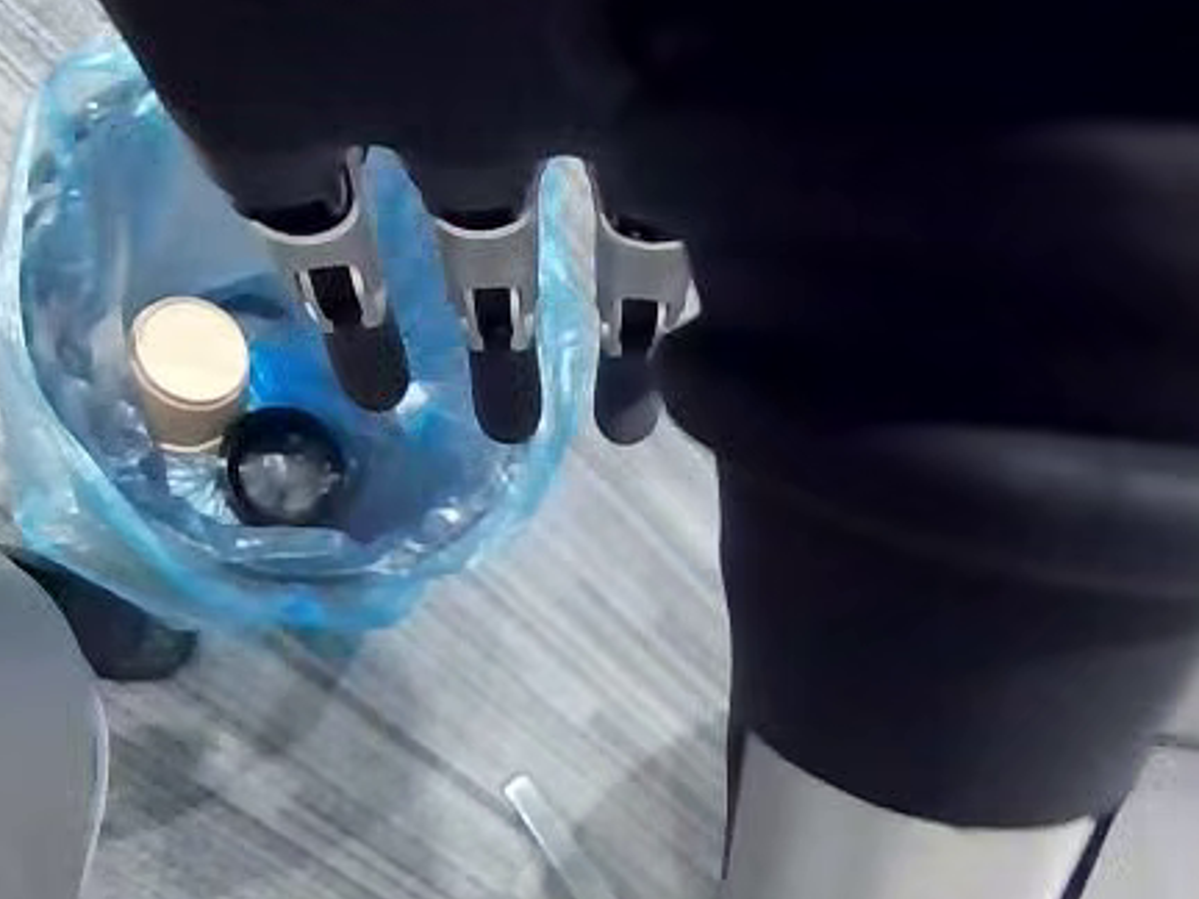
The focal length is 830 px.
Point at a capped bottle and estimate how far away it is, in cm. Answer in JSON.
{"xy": [195, 364], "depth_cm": 45.4}
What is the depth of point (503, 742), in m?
0.653
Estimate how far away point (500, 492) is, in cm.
39.6
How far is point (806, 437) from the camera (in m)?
0.063
